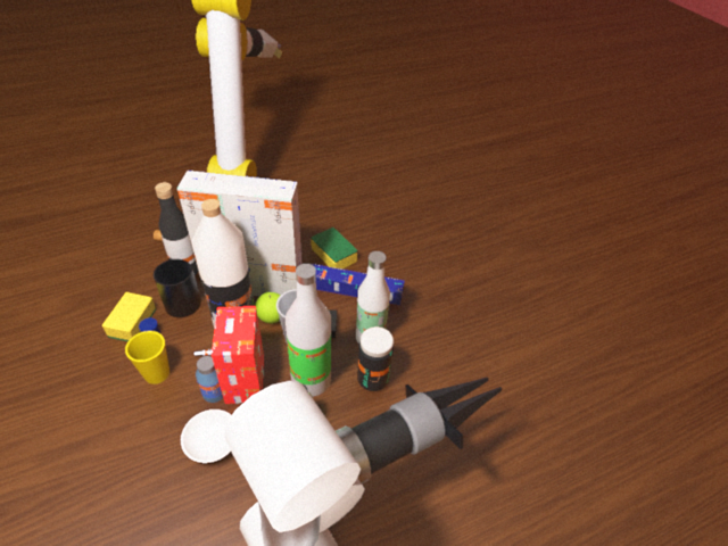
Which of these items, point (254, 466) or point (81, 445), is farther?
point (81, 445)

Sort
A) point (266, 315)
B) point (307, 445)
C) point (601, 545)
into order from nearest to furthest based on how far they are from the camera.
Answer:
point (307, 445) < point (601, 545) < point (266, 315)

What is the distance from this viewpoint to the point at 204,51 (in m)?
1.206

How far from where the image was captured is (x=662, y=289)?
122.3 cm

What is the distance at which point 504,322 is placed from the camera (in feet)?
3.718

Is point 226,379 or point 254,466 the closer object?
point 254,466

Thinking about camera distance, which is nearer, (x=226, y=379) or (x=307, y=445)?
(x=307, y=445)

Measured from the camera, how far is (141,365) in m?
0.933

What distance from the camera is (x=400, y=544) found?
0.818 metres

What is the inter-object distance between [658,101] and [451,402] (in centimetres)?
160.9

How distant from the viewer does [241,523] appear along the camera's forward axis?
27.65 inches

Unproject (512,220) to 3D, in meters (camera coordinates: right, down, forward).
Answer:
(0.387, -0.138, 1.372)

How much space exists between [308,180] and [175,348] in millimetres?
613

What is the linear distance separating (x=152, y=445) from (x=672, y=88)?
2.061 m

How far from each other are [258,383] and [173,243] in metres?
0.373

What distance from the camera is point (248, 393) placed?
3.117ft

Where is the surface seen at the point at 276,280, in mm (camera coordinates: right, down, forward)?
(-183, 16, 1109)

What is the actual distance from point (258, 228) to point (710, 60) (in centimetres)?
208.5

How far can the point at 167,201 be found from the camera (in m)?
1.042

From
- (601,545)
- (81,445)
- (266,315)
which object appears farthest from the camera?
(266,315)

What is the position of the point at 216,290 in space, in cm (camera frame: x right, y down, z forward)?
(-27.1, 3.2, 97.0)

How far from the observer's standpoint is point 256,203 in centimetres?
96.2

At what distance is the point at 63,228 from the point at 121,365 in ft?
1.528
